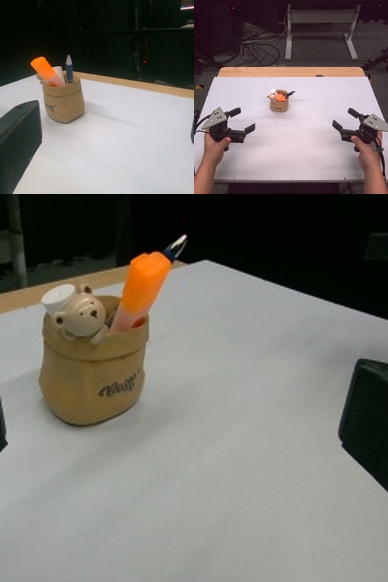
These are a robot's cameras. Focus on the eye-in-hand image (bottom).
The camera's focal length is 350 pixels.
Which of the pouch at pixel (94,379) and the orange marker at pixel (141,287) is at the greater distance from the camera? The pouch is the farther one.
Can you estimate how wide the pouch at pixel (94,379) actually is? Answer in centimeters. About 7.4 cm across.
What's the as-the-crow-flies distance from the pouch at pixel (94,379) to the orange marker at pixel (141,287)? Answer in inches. Close to 2.9 in.
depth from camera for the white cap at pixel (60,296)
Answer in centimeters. It's about 23.4 cm away.
